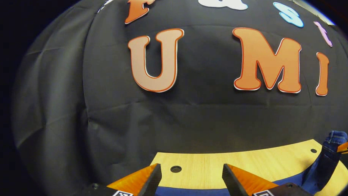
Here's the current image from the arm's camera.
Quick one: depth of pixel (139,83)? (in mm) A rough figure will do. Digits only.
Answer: 458
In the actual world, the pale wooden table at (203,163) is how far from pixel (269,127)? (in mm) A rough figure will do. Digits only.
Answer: 392
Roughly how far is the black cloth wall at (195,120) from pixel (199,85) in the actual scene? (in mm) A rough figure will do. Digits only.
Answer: 159
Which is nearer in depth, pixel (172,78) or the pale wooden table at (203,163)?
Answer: pixel (172,78)
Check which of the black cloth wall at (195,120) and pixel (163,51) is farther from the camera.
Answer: black cloth wall at (195,120)
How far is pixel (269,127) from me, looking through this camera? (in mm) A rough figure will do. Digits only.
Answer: 434
